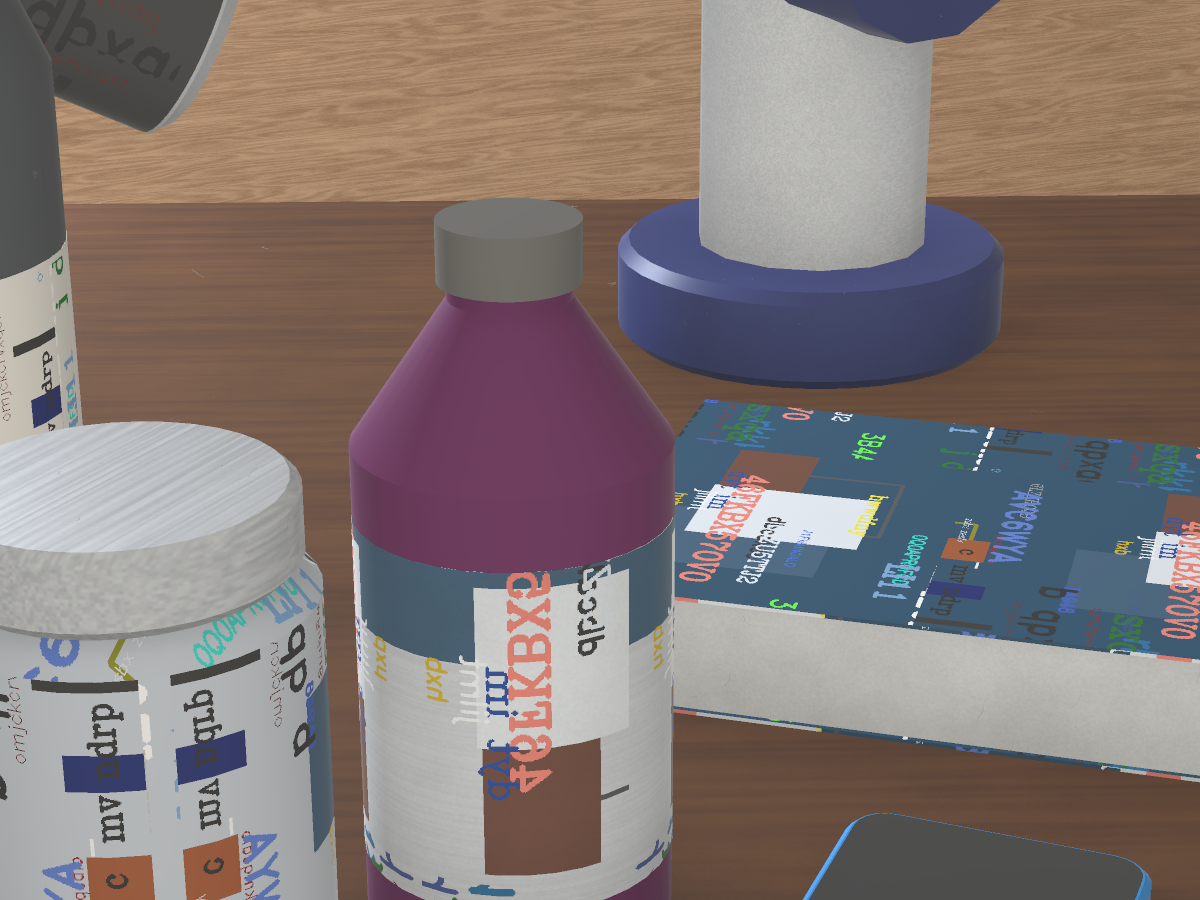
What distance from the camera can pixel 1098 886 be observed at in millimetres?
542

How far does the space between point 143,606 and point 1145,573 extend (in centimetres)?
32.8

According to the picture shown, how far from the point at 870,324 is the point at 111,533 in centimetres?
49.4

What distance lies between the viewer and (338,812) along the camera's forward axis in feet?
1.933

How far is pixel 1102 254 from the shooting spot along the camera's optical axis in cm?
101.0

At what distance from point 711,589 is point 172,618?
25.8 centimetres

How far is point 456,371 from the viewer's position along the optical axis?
1.619ft

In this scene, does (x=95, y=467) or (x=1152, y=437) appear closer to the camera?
(x=95, y=467)

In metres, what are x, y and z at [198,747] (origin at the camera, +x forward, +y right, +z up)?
(0.395, -0.064, -0.047)

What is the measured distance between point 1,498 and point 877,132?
50.8 centimetres

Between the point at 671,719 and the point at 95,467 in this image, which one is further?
the point at 671,719

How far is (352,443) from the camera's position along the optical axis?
20.14 inches

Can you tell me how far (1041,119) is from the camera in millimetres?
4204

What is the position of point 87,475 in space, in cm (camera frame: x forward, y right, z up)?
(41.3, -8.5, -0.4)

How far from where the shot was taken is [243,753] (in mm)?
400

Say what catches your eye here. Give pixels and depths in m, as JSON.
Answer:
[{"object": "bottle", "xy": [514, 587], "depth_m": 0.492}]

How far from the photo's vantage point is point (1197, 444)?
0.811 m
